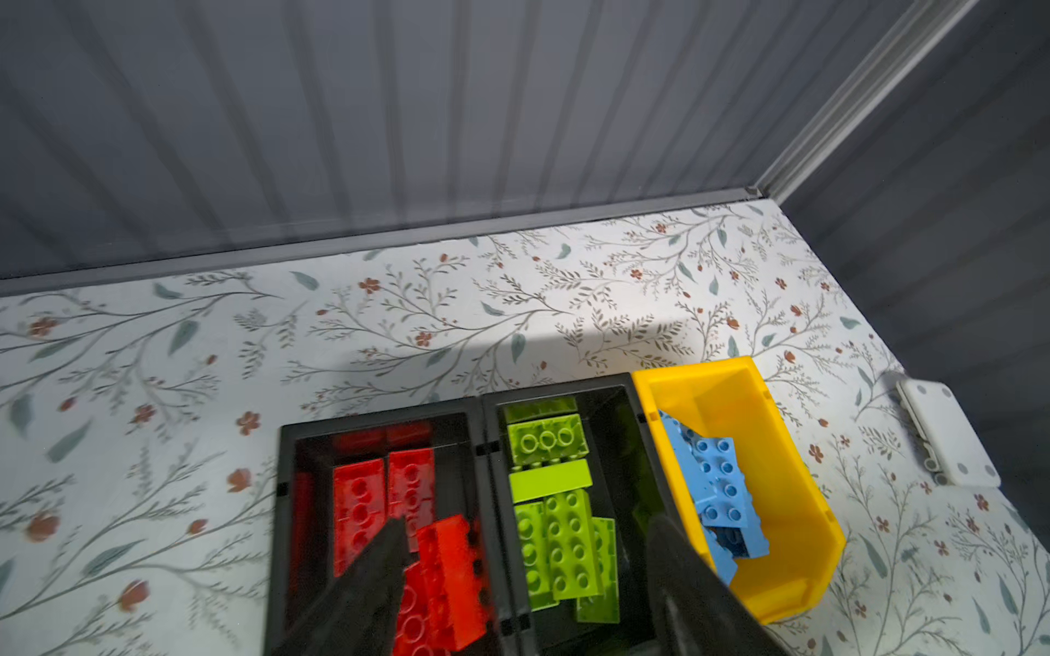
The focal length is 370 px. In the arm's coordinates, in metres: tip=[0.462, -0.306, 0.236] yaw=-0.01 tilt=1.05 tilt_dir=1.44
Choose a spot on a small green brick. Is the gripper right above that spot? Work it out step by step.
Small green brick: pixel (566, 507)
Going straight down, the gripper lands at: (470, 559)
Error right in the image ≈ 0.071 m
Error up in the image ≈ 0.033 m
Image right, in the arm's axes = (cos(yaw), sin(yaw)) = (cos(-0.01), sin(-0.01)) = (1.000, -0.010)
Image up, in the arm's axes = (-sin(yaw), cos(yaw)) = (0.010, 1.000)
Move = error right · image right + error up · image up = 0.071 · (1.000, -0.010) + 0.033 · (0.010, 1.000) = (0.071, 0.032) m
New position = tip + move = (0.462, -0.306) + (0.071, 0.032) = (0.533, -0.274) m
Length of the move = √(0.071² + 0.032²) = 0.078 m
Lined up (within 0.02 m)? 0.078 ≥ 0.02, so no
